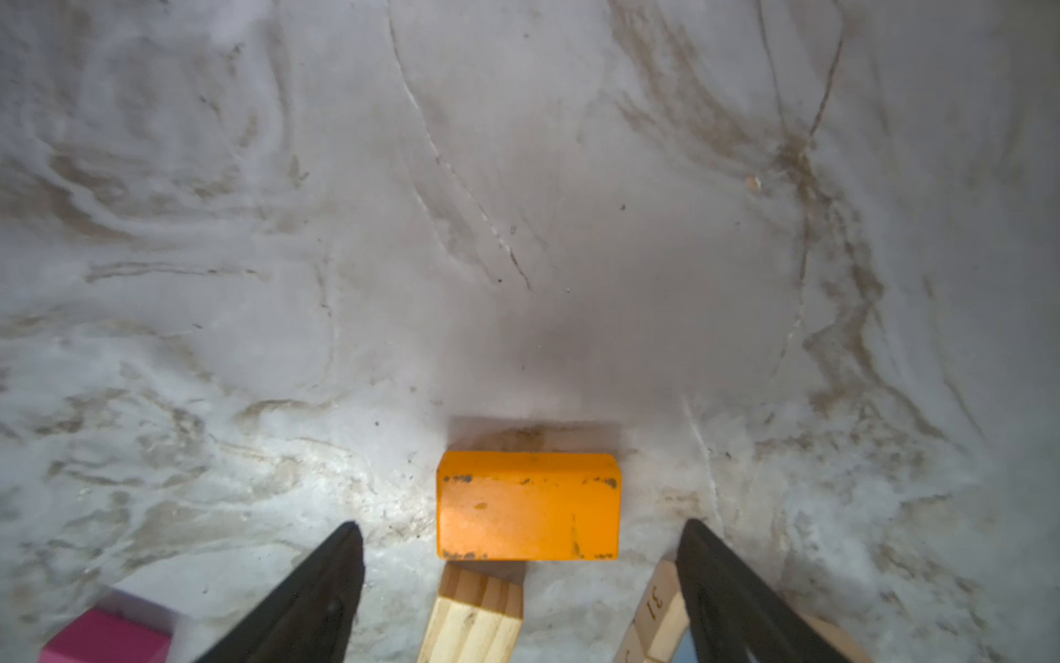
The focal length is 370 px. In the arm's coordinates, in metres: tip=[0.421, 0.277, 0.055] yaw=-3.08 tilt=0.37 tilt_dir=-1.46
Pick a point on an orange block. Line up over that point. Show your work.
Orange block: at (529, 505)
Where the gripper would land: (519, 494)
Offset right in the image ≈ 0.004 m
Offset up in the image ≈ -0.003 m
Image right, in the arm's axes = (cos(yaw), sin(yaw)) = (cos(-3.08), sin(-3.08)) = (-0.998, -0.062)
Image up, in the arm's axes = (-sin(yaw), cos(yaw)) = (0.062, -0.998)
Move = offset right * image right + offset up * image up = 0.004 * (-0.998, -0.062) + (-0.003) * (0.062, -0.998) = (-0.004, 0.003) m
Goal = tip + move = (0.421, 0.277) + (-0.004, 0.003) = (0.417, 0.280) m
Distance to move = sqrt((-0.004)^2 + 0.003^2) = 0.005 m
Lined up before the move (within 0.02 m)? 0.005 < 0.02, so yes
